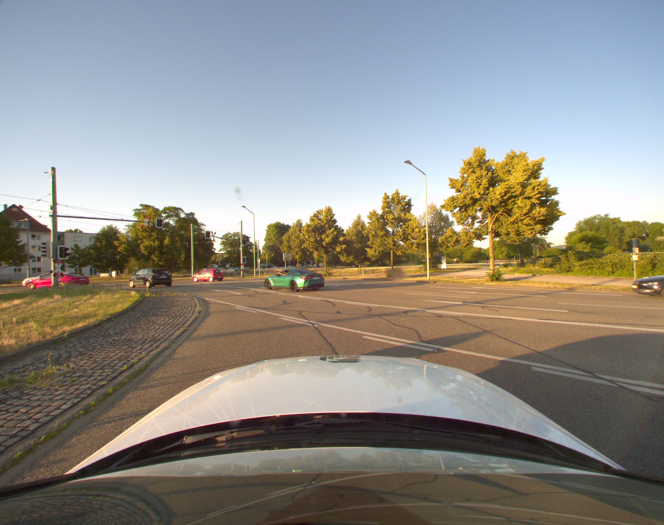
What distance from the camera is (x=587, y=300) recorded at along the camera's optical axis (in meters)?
9.98

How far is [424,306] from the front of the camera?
8.82m

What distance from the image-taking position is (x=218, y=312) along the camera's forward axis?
830cm

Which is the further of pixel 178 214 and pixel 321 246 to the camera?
pixel 178 214

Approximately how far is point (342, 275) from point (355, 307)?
2444 centimetres

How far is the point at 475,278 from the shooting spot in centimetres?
2221

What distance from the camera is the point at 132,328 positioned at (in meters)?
5.85

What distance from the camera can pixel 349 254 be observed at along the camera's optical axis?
1360 inches

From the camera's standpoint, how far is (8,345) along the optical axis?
4.40 metres

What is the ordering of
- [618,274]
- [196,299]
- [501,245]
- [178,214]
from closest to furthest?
1. [196,299]
2. [618,274]
3. [501,245]
4. [178,214]

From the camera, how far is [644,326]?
226 inches

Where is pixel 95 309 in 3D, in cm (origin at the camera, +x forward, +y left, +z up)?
(800, 775, -154)

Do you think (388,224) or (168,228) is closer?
(388,224)

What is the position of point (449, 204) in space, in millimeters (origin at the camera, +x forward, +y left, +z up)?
(20175, -9171, 4532)

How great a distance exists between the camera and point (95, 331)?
18.4 feet

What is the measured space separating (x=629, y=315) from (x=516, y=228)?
36.9 ft

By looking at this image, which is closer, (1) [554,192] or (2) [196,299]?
(2) [196,299]

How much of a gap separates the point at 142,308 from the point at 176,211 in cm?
4666

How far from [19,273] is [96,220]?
69139 mm

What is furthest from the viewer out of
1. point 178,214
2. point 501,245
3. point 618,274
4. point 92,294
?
point 178,214

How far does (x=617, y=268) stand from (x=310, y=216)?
101 feet

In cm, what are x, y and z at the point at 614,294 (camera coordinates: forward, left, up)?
(1160, -1298, -156)

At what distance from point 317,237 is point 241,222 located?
13453 mm
